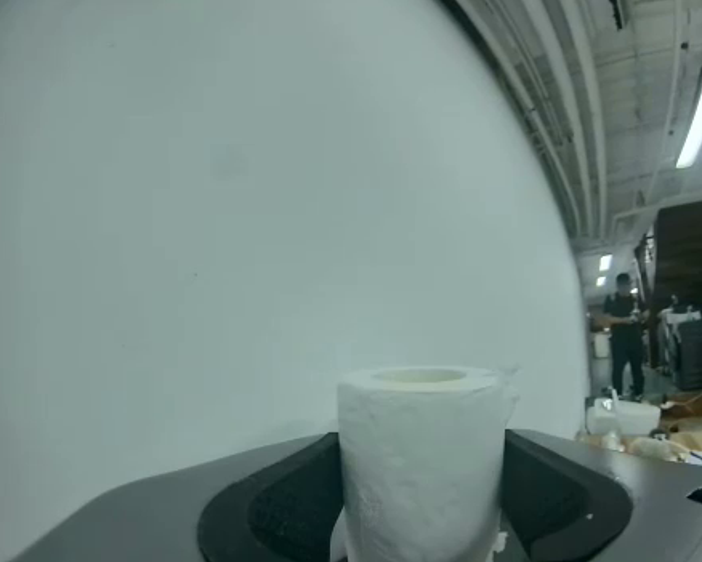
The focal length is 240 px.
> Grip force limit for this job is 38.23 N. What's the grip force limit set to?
38.23 N
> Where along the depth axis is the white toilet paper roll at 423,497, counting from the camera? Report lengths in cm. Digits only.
5.4
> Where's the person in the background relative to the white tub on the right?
standing behind it
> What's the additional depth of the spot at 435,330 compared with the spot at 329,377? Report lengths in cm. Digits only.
6.5
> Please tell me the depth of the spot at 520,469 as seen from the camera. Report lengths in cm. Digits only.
5.0
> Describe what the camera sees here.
A gripper holds a white paper roll in front of a large plain white surface, with a person, some clutter and a ceiling with pipes and lights off to the right.
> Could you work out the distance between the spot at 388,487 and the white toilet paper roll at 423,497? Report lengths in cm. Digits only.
1.2
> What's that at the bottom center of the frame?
It's a white paper roll with a hollow core, held upright between the gripper's black fingers.
